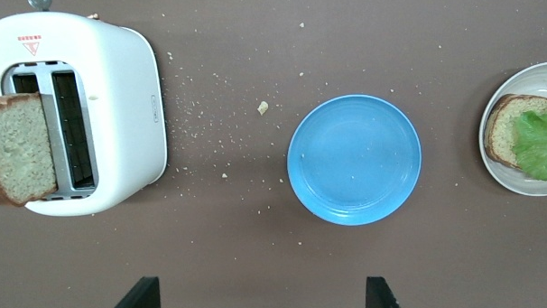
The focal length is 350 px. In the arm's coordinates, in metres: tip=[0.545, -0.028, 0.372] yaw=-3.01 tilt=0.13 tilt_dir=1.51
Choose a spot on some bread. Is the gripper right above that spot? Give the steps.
Bread: at (25, 179)
Spot straight below the gripper: (285, 138)
Error right in the picture ~ -0.253 m
Error up in the picture ~ 0.000 m
Picture right, in the arm's axes = (cos(yaw), sin(yaw)) = (cos(-3.01), sin(-3.01)) = (-0.991, -0.131)
Picture up, in the arm's axes = (-sin(yaw), cos(yaw)) = (0.131, -0.991)
Move = error right * picture right + error up * picture up = -0.253 * (-0.991, -0.131) + 0.000 * (0.131, -0.991) = (0.251, 0.033) m
Goal = tip + move = (0.545, -0.028) + (0.251, 0.033) = (0.796, 0.005) m
Length of the move = sqrt(0.251**2 + 0.033**2) = 0.253 m
Lined up (within 0.02 m)? 0.253 >= 0.02, so no
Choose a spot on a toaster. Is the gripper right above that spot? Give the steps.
Toaster: at (91, 69)
Spot straight below the gripper: (285, 138)
Error right in the picture ~ -0.194 m
Error up in the picture ~ 0.106 m
Picture right, in the arm's axes = (cos(yaw), sin(yaw)) = (cos(-3.01), sin(-3.01)) = (-0.991, -0.131)
Picture up, in the arm's axes = (-sin(yaw), cos(yaw)) = (0.131, -0.991)
Move = error right * picture right + error up * picture up = -0.194 * (-0.991, -0.131) + 0.106 * (0.131, -0.991) = (0.206, -0.080) m
Goal = tip + move = (0.545, -0.028) + (0.206, -0.080) = (0.751, -0.108) m
Length of the move = sqrt(0.206**2 + (-0.080)**2) = 0.221 m
Lined up (within 0.02 m)? 0.221 >= 0.02, so no
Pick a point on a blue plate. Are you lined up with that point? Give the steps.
Blue plate: at (354, 154)
Spot straight below the gripper: (285, 138)
Error right in the picture ~ 0.103 m
Error up in the picture ~ -0.027 m
Picture right, in the arm's axes = (cos(yaw), sin(yaw)) = (cos(-3.01), sin(-3.01)) = (-0.991, -0.131)
Picture up, in the arm's axes = (-sin(yaw), cos(yaw)) = (0.131, -0.991)
Move = error right * picture right + error up * picture up = 0.103 * (-0.991, -0.131) + (-0.027) * (0.131, -0.991) = (-0.106, 0.013) m
Goal = tip + move = (0.545, -0.028) + (-0.106, 0.013) = (0.439, -0.015) m
Length of the move = sqrt((-0.106)**2 + 0.013**2) = 0.107 m
Lined up (within 0.02 m)? 0.107 >= 0.02, so no
